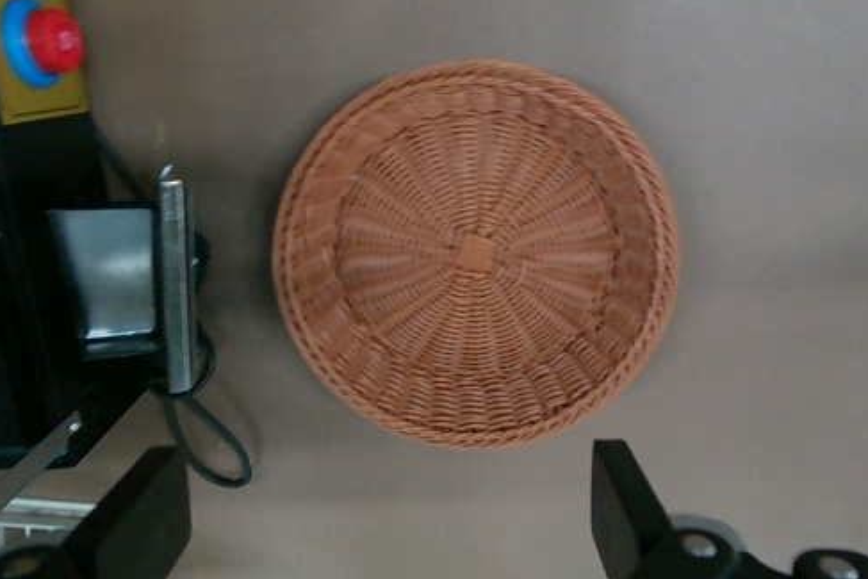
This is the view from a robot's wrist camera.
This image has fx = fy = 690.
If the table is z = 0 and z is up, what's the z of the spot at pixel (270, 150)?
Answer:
About 0.00 m.
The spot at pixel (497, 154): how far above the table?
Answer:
About 0.02 m.
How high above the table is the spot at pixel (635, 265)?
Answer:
About 0.03 m.
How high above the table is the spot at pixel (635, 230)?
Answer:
About 0.03 m.
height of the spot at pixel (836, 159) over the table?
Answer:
About 0.00 m.
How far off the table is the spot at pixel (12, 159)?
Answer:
About 0.11 m.
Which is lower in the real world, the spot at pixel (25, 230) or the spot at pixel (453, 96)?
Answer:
The spot at pixel (453, 96).
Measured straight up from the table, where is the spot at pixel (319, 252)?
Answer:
About 0.03 m.
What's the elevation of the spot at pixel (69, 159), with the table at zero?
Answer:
About 0.04 m.
